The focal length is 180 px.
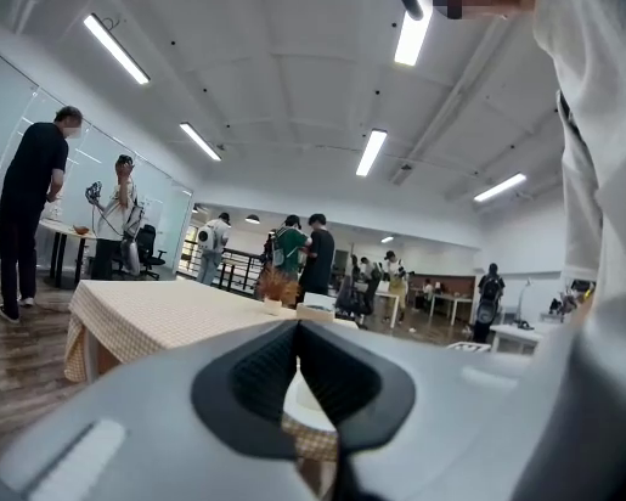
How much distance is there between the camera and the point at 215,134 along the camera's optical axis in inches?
133.07

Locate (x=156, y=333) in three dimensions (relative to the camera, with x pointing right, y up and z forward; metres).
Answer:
(-0.449, -0.262, 0.411)

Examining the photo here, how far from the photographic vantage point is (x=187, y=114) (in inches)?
104.92

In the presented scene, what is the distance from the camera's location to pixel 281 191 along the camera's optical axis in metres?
4.403

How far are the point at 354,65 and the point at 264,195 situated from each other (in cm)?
341.5

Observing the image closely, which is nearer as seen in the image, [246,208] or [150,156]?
[150,156]

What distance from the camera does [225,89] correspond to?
227.1 cm

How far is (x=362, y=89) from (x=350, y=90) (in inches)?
7.65

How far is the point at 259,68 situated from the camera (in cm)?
190.5

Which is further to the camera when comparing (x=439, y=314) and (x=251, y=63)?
(x=439, y=314)

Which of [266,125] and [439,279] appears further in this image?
[439,279]

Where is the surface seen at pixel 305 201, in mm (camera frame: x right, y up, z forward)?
(-167, 1207, 4378)

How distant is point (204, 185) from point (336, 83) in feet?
13.859

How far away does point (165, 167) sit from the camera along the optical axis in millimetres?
3090

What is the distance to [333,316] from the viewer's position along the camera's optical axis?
3.140 feet

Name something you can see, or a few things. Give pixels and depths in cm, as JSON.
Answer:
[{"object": "table", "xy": [159, 319], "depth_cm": 50.2}]

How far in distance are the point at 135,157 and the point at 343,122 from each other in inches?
162.79

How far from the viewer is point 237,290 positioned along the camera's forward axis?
4.232 meters
